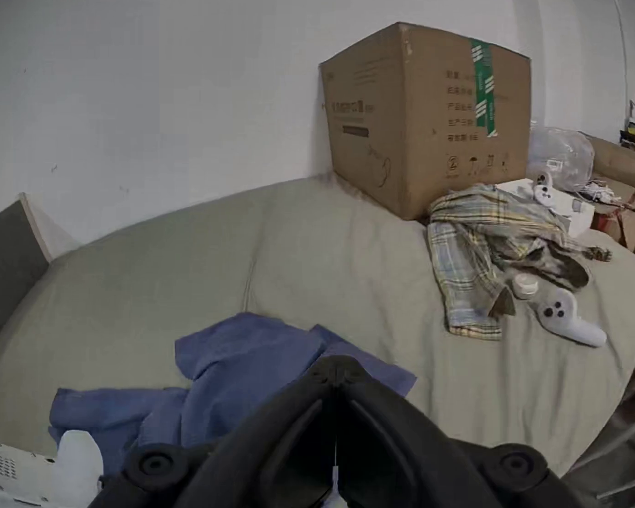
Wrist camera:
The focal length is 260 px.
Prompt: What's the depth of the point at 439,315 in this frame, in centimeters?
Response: 35.8cm

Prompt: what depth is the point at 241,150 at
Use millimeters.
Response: 991mm

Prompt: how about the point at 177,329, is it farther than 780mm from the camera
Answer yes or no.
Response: no

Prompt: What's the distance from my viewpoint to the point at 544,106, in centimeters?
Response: 109.8cm

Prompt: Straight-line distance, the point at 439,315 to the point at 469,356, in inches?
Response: 3.3in

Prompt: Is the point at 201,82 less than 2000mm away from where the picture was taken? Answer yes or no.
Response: yes

